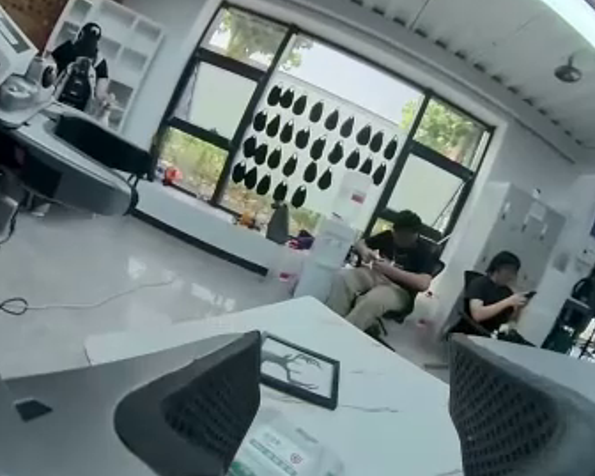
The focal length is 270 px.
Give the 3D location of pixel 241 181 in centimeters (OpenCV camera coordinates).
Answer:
(-62.1, -61.0, 290.9)

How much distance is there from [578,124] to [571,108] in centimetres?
32.3

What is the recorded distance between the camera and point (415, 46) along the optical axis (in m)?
2.003

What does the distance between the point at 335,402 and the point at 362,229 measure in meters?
2.532

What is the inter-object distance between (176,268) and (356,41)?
107.15 inches

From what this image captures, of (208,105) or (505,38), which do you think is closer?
(505,38)

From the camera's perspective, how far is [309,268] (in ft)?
8.106

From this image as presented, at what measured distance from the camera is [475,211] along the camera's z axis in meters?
2.363

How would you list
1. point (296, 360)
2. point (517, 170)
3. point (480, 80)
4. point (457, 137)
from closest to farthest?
point (296, 360) → point (480, 80) → point (517, 170) → point (457, 137)

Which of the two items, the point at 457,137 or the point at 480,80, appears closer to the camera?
the point at 480,80

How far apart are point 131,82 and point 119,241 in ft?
4.988

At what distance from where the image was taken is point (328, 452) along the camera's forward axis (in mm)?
366

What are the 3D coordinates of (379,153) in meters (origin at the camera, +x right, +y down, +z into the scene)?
(0.883, -0.931, 2.703)

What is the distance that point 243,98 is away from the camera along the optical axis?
106.95 inches

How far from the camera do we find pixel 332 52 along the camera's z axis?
2.501m

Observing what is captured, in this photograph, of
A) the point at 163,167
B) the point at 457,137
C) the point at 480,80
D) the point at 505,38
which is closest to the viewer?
the point at 505,38

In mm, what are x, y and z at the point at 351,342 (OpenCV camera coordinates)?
(152, 314, 764)

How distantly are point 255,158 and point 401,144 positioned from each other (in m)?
1.611

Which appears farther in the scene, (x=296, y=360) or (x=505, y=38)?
(x=505, y=38)

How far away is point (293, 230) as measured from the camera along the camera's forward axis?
3000mm

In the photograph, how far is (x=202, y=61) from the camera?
264.0 centimetres

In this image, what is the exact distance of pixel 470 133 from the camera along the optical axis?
256.0 centimetres

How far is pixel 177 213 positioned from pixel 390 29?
2787 mm
